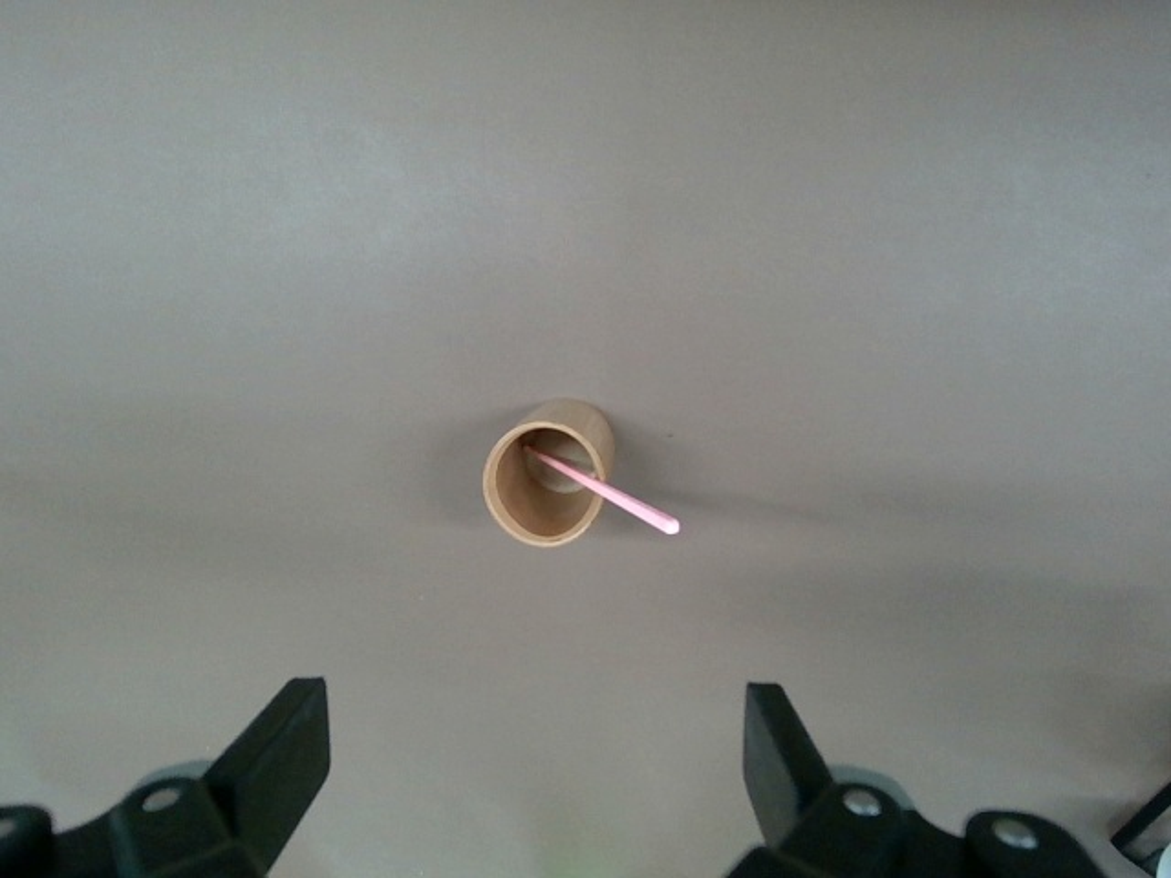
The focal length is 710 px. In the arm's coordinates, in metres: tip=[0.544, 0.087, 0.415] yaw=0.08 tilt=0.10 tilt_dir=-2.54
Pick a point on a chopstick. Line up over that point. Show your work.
Chopstick: pixel (613, 496)
Spot straight below the gripper: (615, 430)
Gap right in the image ~ 0.006 m
Gap up in the image ~ -0.019 m
Image right, in the arm's axes = (cos(yaw), sin(yaw)) = (cos(0.08), sin(0.08)) = (0.997, 0.080)
Image up, in the arm's axes = (-sin(yaw), cos(yaw)) = (-0.080, 0.997)
Move = gap right * image right + gap up * image up = 0.006 * (0.997, 0.080) + (-0.019) * (-0.080, 0.997) = (0.008, -0.018) m
New position = tip + move = (0.544, 0.087) + (0.008, -0.018) = (0.552, 0.069) m
Distance to move = sqrt(0.008**2 + (-0.018)**2) = 0.01970 m
Lined up to begin with (within 0.02 m)? 0.01970 < 0.02, so yes
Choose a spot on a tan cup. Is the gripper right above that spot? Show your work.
Tan cup: pixel (542, 481)
Spot straight below the gripper: (615, 430)
Gap right in the image ~ -0.058 m
Gap up in the image ~ -0.040 m
Image right, in the arm's axes = (cos(yaw), sin(yaw)) = (cos(0.08), sin(0.08)) = (0.997, 0.080)
Image up, in the arm's axes = (-sin(yaw), cos(yaw)) = (-0.080, 0.997)
Move = gap right * image right + gap up * image up = -0.058 * (0.997, 0.080) + (-0.040) * (-0.080, 0.997) = (-0.055, -0.045) m
New position = tip + move = (0.544, 0.087) + (-0.055, -0.045) = (0.489, 0.042) m
Distance to move = sqrt((-0.055)**2 + (-0.045)**2) = 0.071 m
Lined up (within 0.02 m)? 0.071 >= 0.02, so no
